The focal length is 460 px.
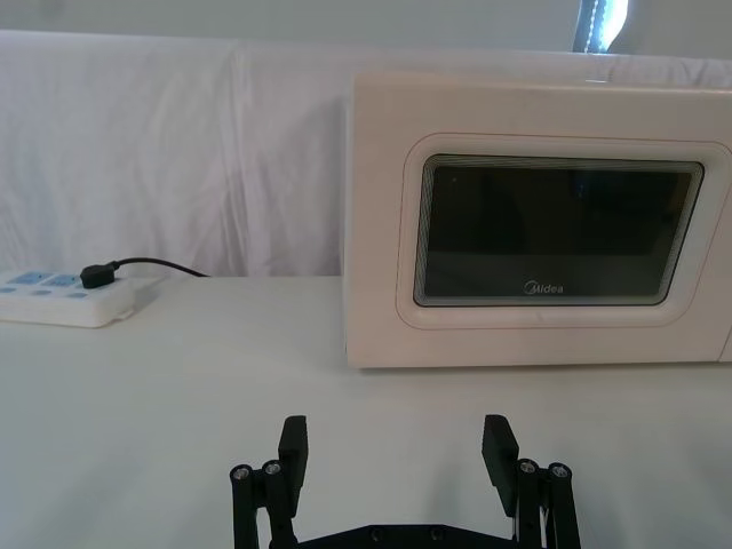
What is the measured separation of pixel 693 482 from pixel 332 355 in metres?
0.295

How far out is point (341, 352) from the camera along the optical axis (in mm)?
442

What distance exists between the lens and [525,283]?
381 millimetres

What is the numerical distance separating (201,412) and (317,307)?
21.1cm

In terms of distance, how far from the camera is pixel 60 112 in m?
0.582

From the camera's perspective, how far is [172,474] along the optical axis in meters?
0.294

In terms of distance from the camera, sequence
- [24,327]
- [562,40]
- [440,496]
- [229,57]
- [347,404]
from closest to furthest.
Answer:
1. [440,496]
2. [347,404]
3. [24,327]
4. [229,57]
5. [562,40]

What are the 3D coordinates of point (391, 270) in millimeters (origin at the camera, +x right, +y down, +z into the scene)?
(17, -3, 355)

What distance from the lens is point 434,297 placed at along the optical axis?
1.226 ft

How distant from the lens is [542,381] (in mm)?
403

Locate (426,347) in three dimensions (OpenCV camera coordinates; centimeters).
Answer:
(4.8, 6.2, 38.6)

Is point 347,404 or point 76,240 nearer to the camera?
point 347,404

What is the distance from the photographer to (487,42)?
2.701ft

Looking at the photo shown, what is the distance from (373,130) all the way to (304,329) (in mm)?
244

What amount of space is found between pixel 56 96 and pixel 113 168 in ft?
0.350

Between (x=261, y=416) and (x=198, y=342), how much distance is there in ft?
0.467

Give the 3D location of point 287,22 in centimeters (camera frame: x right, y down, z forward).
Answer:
(-14.1, -43.0, 76.8)

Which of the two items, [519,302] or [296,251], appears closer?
[519,302]

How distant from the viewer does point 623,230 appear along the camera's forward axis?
1.219ft

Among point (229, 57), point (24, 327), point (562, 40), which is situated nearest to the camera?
point (24, 327)

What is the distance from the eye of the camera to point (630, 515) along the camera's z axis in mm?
275

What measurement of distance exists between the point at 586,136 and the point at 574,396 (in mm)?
213

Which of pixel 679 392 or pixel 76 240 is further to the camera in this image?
pixel 76 240
